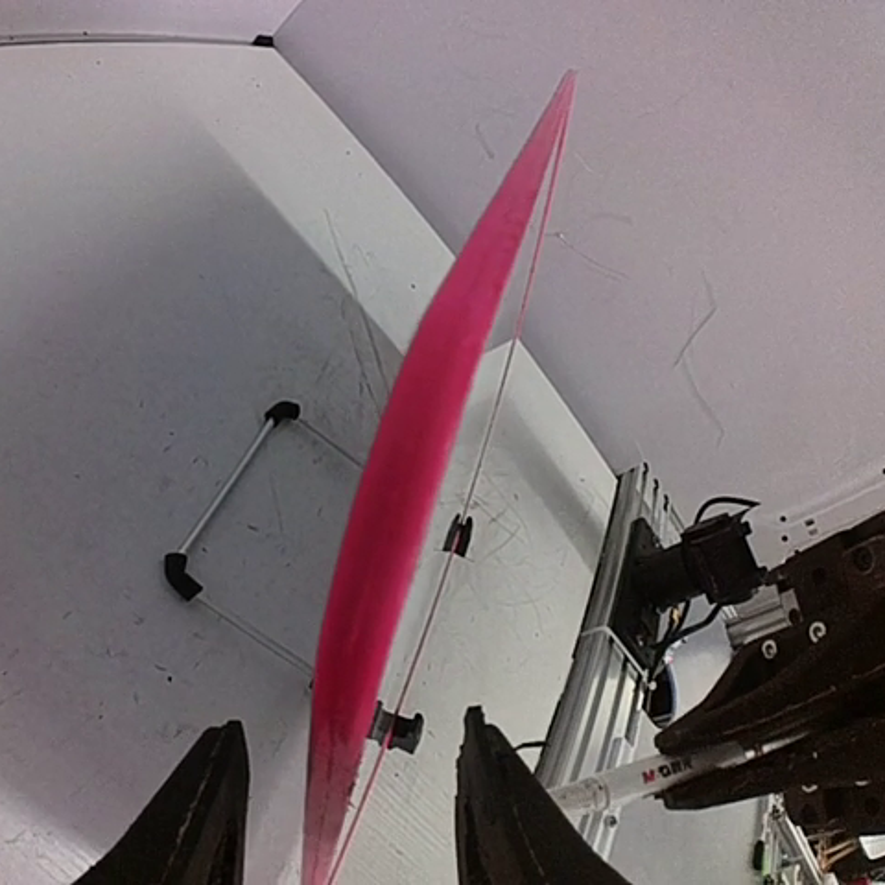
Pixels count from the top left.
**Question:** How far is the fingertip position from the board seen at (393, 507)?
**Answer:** The board seen at (393, 507) is 0.066 metres away.

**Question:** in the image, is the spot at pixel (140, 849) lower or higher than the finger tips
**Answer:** In the image, the spot at pixel (140, 849) appears lower than the finger tips.

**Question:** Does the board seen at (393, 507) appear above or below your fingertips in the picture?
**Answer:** The board seen at (393, 507) appears above the fingertips in the picture.

